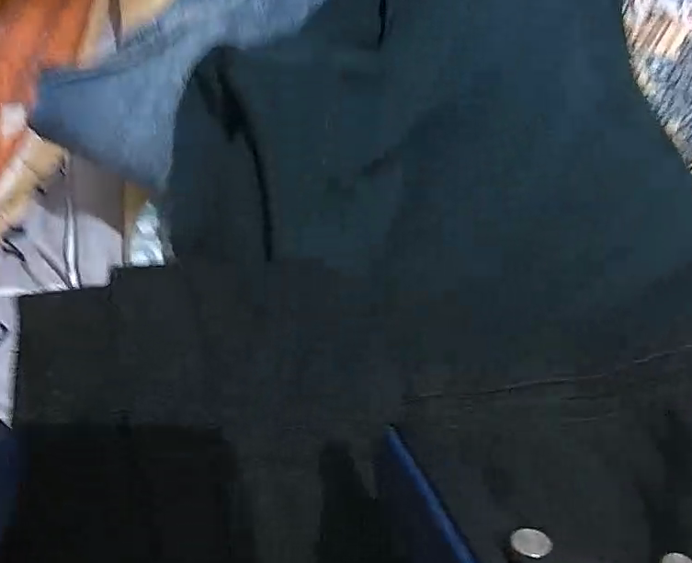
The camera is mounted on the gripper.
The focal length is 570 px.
**Length of the straight line joining point (170, 206) and the garment seen at (286, 350)?**
About 6.4 cm

**i need the depth for point (435, 314)**
About 18.5 cm

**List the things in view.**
Dark fabric, a light blue cloth, a blue strip, round silvery metal pieces, and a blurry orange and grey background are in view.

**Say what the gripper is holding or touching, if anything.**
It's unclear; possibly the dark fabric.

**Which is nearest the camera out of the garment seen at (286, 350) and point (272, 508)?**
Point (272, 508)

**If you measured straight from point (608, 204) to point (257, 525) with a ruler, what would you get?**
About 20.0 cm

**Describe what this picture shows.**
A blurry close-up shows dark fabric filling most of the view, with a light blue cloth behind it, a blue strip and round silvery pieces near the bottom, and orange and pale items at the upper left.

